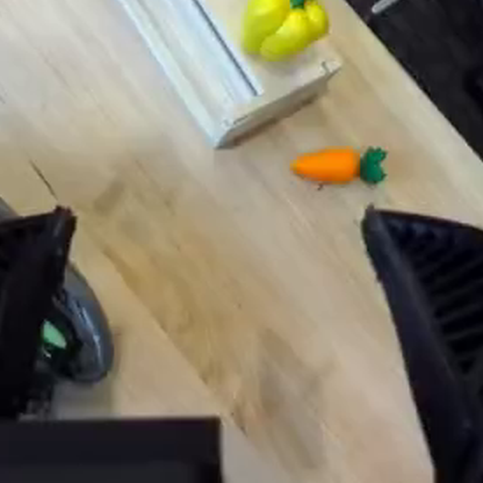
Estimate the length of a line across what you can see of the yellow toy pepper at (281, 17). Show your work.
True span ≈ 5.7 cm
Endpoints: (245, 17), (327, 17)
Span in the image = 327 - 245 = 82 px
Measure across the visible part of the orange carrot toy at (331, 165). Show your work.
True span ≈ 7.3 cm
Endpoints: (292, 165), (380, 165)
Span in the image = 380 - 292 = 88 px
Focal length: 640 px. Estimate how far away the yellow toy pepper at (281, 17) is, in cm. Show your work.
Depth = focal length × true span / span in the image = 640 × 5.7 / 82 = 44.5 cm
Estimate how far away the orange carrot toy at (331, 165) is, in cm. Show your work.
Depth = focal length × true span / span in the image = 640 × 7.3 / 88 = 53.1 cm
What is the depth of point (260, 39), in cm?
45.6
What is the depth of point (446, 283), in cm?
14.2
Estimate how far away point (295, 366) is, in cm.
47.9
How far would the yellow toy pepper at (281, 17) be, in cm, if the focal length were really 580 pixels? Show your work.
Depth = focal length × true span / span in the image = 580 × 5.7 / 82 = 40.3 cm
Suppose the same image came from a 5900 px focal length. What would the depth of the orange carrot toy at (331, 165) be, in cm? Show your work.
Depth = focal length × true span / span in the image = 5900 × 7.3 / 88 = 489.4 cm
